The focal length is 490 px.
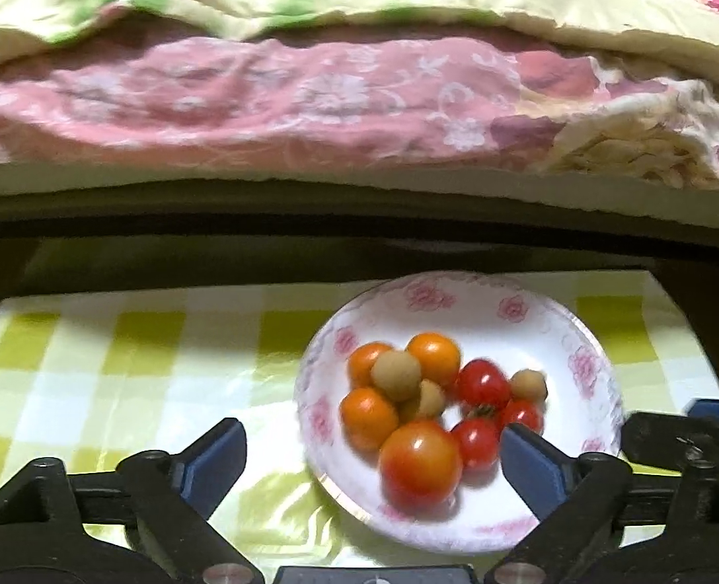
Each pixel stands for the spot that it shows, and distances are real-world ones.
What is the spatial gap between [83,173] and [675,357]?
0.453 meters

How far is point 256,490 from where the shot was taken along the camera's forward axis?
0.259m

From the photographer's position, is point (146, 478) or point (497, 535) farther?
point (497, 535)

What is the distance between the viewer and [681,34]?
296 mm

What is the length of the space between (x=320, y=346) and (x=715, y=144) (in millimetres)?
311

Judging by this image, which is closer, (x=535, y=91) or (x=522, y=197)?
(x=535, y=91)

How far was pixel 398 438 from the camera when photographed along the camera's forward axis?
0.767 feet

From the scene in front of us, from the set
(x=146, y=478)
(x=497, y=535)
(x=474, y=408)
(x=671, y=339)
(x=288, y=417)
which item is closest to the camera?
(x=146, y=478)

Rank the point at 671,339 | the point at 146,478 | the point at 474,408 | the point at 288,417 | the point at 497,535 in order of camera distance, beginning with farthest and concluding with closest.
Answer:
1. the point at 671,339
2. the point at 288,417
3. the point at 474,408
4. the point at 497,535
5. the point at 146,478

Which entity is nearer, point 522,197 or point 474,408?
point 474,408

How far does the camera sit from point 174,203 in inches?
13.37

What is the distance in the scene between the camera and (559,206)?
0.324 m

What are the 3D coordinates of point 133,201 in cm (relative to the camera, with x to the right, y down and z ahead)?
(-16.7, -6.8, 33.6)

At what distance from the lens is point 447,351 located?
0.284 m

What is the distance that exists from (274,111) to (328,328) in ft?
0.443

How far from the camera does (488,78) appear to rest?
279 mm

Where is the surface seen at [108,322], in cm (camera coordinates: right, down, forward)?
(-19.3, 2.1, 34.6)

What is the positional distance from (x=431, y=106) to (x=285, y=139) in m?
0.088

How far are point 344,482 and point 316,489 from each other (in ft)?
0.107

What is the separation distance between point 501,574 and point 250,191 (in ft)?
1.021

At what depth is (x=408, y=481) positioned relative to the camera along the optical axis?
0.223 metres

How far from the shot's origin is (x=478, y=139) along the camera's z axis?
0.886 feet

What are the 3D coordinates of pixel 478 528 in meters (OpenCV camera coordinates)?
(0.060, 0.120, 0.226)
